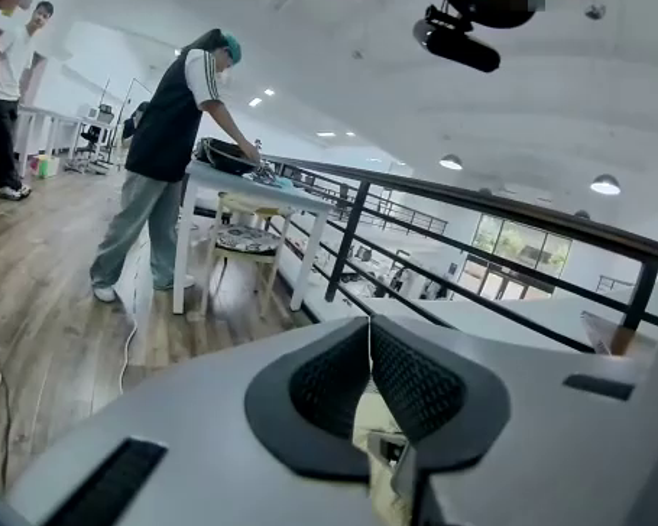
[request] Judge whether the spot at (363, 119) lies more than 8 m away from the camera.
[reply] No
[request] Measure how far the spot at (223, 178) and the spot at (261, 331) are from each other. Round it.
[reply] 0.8 m
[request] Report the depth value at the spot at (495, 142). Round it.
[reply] 3.7 m
